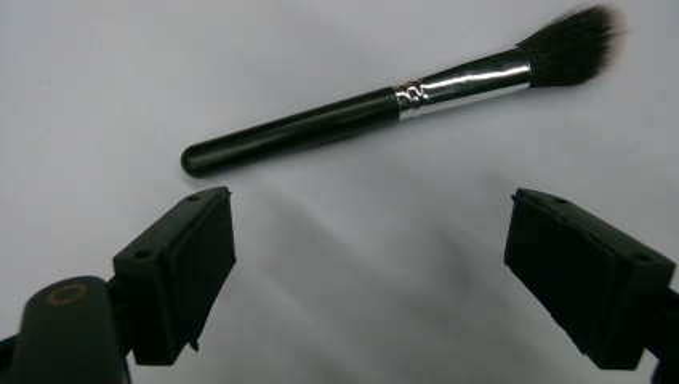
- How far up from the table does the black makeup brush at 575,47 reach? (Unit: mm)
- 19 millimetres
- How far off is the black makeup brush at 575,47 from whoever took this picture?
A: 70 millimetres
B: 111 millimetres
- B
